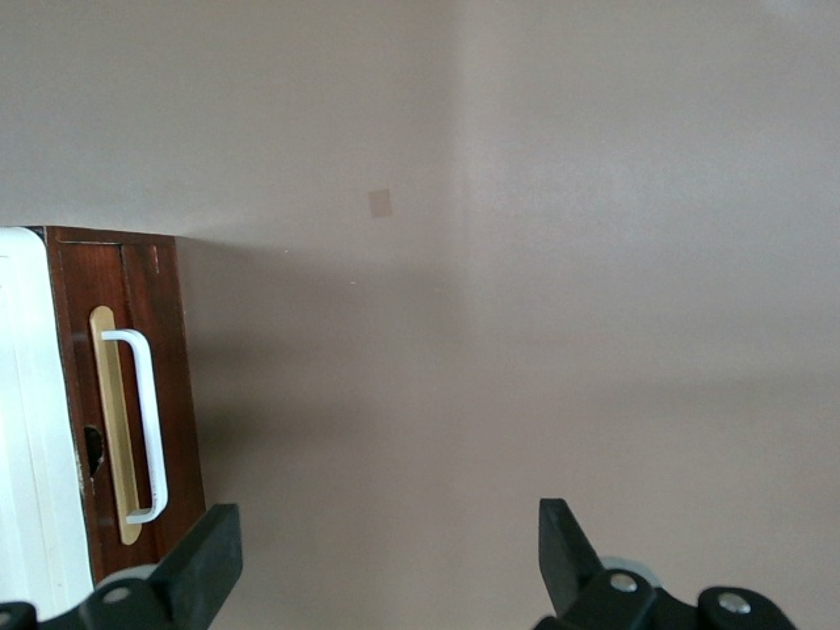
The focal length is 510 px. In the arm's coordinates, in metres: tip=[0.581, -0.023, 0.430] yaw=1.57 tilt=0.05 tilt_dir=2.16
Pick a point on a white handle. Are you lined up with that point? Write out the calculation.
White handle: pixel (133, 337)
Going straight down, the gripper lands at: (394, 317)
Offset right in the picture ≈ -0.215 m
Offset up in the picture ≈ 0.006 m (measured parallel to the ground, though from here the point appears below the landing spot)
Picture right, in the arm's axes = (cos(yaw), sin(yaw)) = (cos(1.57), sin(1.57)) = (0.001, 1.000)
Picture up, in the arm's axes = (-sin(yaw), cos(yaw)) = (-1.000, 0.001)
Move = offset right × picture right + offset up × picture up = -0.215 × (0.001, 1.000) + 0.006 × (-1.000, 0.001) = (-0.006, -0.215) m
Target = tip + move = (0.581, -0.023) + (-0.006, -0.215) = (0.575, -0.238) m
Distance to move = √((-0.006)² + (-0.215)²) = 0.215 m
Lined up (within 0.02 m)? 0.215 ≥ 0.02, so no
